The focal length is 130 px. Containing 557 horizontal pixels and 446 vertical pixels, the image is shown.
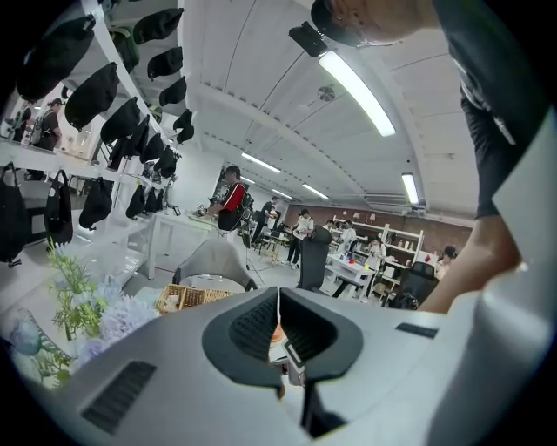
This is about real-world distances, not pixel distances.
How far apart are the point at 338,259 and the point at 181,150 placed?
5961mm

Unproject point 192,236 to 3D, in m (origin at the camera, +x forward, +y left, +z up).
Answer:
(2.552, 1.840, -0.291)

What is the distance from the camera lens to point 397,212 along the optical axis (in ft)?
10.94

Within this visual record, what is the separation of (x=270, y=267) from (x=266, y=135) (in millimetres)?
3226

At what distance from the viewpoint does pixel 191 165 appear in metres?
4.19

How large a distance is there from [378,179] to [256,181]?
13.337 ft

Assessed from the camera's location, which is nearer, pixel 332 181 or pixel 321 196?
pixel 332 181

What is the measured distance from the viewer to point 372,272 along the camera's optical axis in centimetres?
185.4

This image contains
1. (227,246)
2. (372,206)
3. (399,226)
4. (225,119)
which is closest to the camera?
(227,246)

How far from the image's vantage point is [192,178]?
4345mm

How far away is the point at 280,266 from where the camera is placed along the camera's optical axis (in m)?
3.36

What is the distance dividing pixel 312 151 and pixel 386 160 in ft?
5.37

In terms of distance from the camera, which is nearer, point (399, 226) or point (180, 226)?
point (180, 226)

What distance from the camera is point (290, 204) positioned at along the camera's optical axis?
17.152 feet

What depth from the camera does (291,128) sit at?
237.0 centimetres

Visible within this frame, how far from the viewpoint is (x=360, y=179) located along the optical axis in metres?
3.35

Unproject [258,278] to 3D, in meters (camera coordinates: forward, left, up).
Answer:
(2.365, 0.377, -1.046)

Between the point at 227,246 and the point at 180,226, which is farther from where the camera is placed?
the point at 180,226

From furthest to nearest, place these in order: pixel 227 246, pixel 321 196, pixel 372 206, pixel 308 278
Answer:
pixel 321 196 > pixel 372 206 > pixel 308 278 > pixel 227 246

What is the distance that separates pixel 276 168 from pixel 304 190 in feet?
5.58

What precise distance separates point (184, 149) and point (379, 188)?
22.163 feet

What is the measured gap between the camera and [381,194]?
3.41m

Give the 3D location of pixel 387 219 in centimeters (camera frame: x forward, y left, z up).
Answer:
(349.9, -350.4, 12.7)
